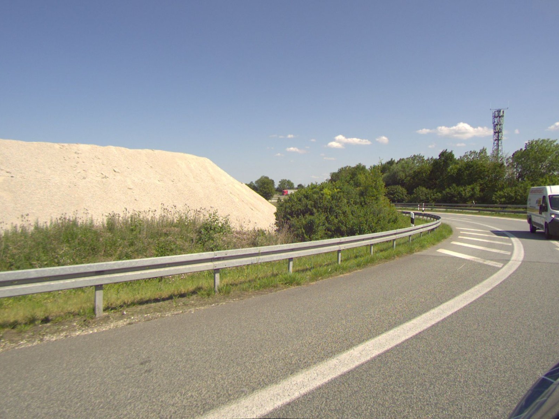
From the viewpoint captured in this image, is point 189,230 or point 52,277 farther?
point 189,230

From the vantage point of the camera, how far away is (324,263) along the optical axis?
9714mm

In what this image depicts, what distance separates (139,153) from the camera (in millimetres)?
35995

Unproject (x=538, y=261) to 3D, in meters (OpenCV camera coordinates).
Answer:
(7.03, 1.36, 9.57)

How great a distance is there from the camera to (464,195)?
221ft

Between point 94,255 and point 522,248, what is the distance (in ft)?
52.3

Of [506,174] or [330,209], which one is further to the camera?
[506,174]

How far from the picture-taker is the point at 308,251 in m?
8.02

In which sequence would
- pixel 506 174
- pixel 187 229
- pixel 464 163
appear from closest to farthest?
pixel 187 229 < pixel 506 174 < pixel 464 163

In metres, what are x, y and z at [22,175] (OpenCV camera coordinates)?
(-20.05, -2.56, 26.63)

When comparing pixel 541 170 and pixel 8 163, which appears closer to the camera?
pixel 8 163

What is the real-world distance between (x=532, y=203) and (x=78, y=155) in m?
34.9

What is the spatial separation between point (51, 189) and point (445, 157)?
7826cm

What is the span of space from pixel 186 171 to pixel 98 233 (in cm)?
2248

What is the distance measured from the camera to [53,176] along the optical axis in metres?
27.9

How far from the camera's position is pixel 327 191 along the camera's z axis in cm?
2417

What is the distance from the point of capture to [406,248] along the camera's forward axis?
1221cm

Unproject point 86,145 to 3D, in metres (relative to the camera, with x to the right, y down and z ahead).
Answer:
(-18.62, -5.96, 32.98)

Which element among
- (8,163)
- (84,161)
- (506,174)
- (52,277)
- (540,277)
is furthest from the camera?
(506,174)

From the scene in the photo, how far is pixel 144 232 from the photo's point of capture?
15274 millimetres

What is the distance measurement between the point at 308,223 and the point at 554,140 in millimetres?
60759

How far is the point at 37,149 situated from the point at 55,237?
20.9 meters

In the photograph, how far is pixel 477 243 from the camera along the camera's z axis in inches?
562
